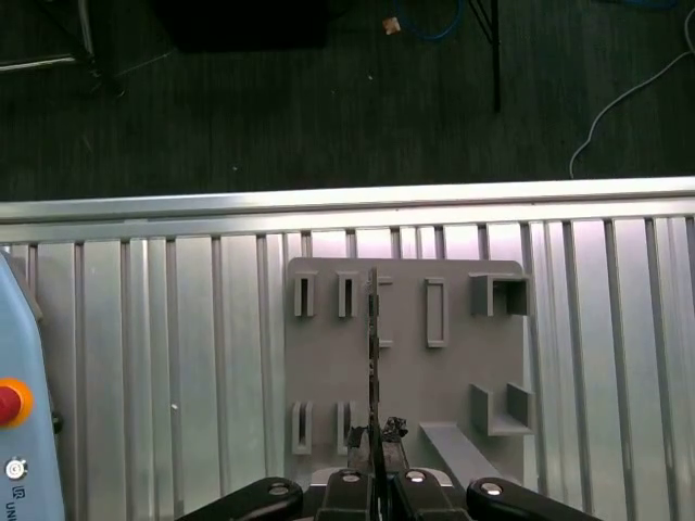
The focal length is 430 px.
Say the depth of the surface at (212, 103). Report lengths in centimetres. Maybe 121.7 cm.
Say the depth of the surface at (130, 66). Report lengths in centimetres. Maybe 121.5 cm.
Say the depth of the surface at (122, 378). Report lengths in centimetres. Maybe 36.8 cm.
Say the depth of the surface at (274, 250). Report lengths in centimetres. Maybe 38.0 cm.
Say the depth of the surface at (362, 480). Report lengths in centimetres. Maybe 11.3 cm.
